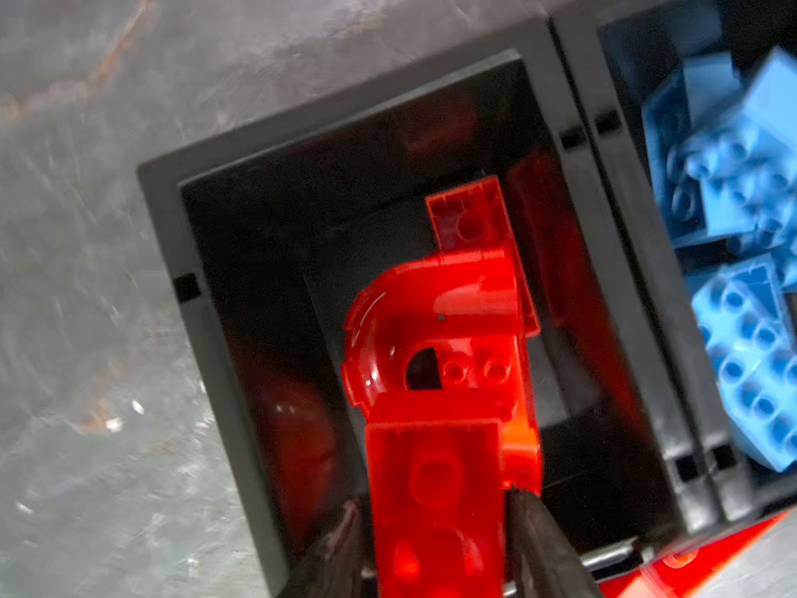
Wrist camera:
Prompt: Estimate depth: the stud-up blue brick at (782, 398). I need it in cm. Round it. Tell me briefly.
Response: 13 cm.

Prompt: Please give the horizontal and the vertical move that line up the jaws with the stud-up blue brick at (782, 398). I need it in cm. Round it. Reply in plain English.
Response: Needs 12 cm right and 0 cm up to point at the stud-up blue brick at (782, 398).

